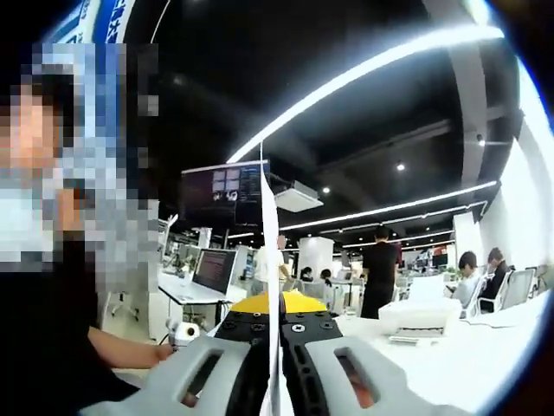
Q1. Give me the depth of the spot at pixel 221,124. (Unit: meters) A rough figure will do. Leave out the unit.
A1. 2.5

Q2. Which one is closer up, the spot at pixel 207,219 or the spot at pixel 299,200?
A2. spot at pixel 207,219

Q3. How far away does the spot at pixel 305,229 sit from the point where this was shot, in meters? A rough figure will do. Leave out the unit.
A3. 5.6

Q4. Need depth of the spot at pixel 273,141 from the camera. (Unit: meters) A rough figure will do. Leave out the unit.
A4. 2.8

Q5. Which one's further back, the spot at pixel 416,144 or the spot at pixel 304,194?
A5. spot at pixel 304,194

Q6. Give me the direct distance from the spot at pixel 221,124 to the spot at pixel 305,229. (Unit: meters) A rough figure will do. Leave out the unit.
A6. 4.0

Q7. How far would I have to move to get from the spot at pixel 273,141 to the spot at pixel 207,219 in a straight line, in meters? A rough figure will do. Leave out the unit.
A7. 2.2

